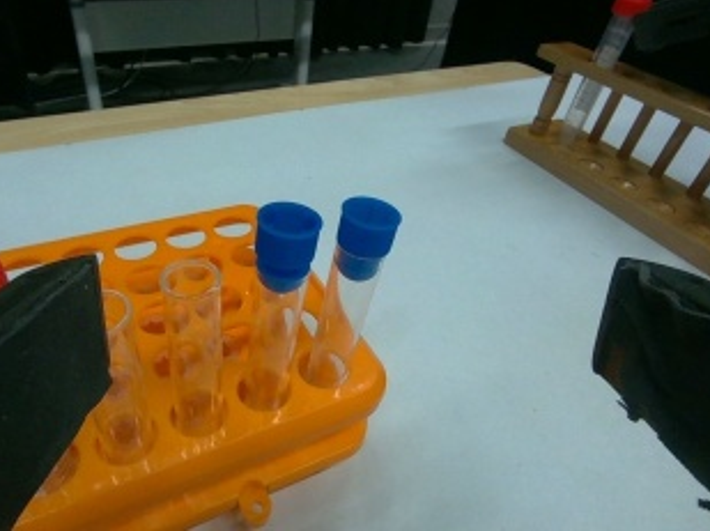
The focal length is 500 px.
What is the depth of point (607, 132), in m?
0.481
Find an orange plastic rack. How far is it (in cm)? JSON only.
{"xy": [212, 474], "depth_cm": 15.6}
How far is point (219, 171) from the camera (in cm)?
36.3
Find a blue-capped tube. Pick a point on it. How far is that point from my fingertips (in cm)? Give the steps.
Where the fingertips would meet: pixel (345, 289), depth ≈ 11.4 cm
Blue-capped tube: pixel (368, 214), depth ≈ 13.4 cm
Forward = object depth - fingertip depth = 13.4 - 11.4 = 2.0 cm
Right of the fingertips ≈ 0.8 cm
Down from the fingertips ≈ -1.9 cm
Distance = √(forward² + right² + down²) = √(2.0² + 0.8² + (-1.9)²) = 2.9 cm
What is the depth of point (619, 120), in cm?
50.5
